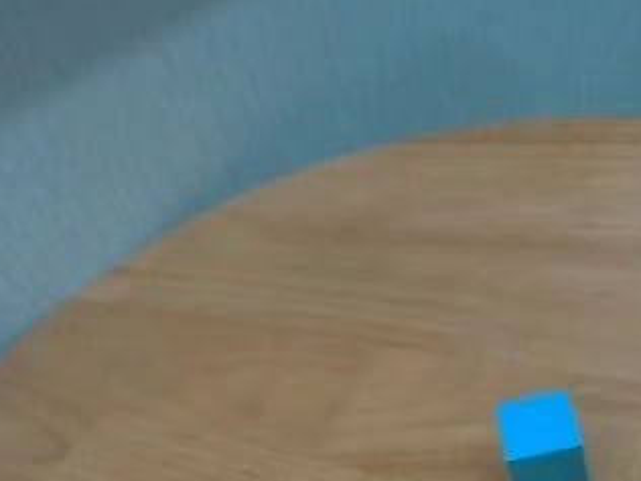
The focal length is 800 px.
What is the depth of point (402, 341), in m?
0.41
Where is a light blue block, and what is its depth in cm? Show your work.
Location: (540, 437)
Edges: (503, 456), (580, 440)
Apparent size = √((580 − 503)² + (456 − 440)²) = 79 px
Real size ≈ 3.0 cm
Depth = focal length × real size ÷ apparent size = 800 × 3.0 ÷ 79 = 30.4 cm
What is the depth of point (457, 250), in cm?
46.1
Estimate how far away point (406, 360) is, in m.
0.40
